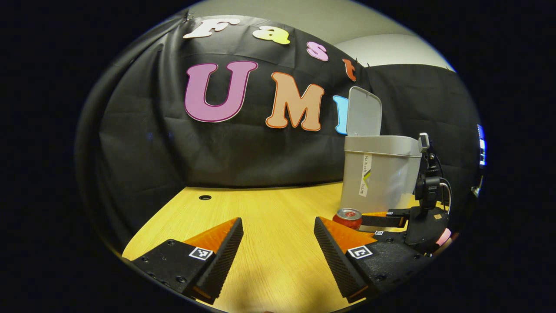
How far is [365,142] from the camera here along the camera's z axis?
0.268 m

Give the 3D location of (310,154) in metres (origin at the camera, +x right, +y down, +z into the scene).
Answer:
(0.164, -0.043, 0.672)

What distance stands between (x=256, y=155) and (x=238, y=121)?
179mm

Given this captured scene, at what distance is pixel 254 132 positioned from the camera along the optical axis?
55.7cm

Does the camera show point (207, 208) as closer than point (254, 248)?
No

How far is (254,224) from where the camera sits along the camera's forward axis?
1.135 feet

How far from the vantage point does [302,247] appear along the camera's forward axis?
24.9 cm

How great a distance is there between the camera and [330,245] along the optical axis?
0.277 feet

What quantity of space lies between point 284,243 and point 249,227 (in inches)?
4.31

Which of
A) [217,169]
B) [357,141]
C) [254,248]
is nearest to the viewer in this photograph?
[254,248]

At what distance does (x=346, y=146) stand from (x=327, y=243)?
30.8cm

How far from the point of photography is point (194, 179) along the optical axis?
0.541 metres

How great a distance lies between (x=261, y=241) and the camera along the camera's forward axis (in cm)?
26.8

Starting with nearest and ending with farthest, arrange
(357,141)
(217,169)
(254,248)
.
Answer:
(254,248) → (357,141) → (217,169)

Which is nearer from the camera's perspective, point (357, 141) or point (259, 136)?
point (357, 141)

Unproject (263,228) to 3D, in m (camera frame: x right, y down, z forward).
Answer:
(-0.035, 0.198, 0.330)

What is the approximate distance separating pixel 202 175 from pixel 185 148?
149mm

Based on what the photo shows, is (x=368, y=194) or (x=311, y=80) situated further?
(x=311, y=80)

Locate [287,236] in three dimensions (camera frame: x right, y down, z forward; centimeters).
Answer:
(2.6, 20.5, 29.4)

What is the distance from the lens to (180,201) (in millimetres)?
418

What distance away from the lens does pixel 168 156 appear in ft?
1.512

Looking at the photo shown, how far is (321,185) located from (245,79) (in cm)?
72.1

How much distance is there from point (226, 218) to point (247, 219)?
66 mm
